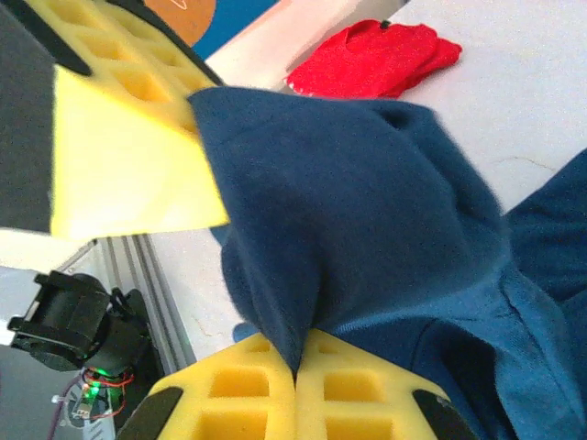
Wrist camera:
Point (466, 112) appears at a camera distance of 17.6 inches.
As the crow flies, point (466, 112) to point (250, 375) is 18.5 inches.
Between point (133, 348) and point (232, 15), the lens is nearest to point (133, 348).
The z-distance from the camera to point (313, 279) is 3.1 inches.
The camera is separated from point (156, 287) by 20.4 inches.
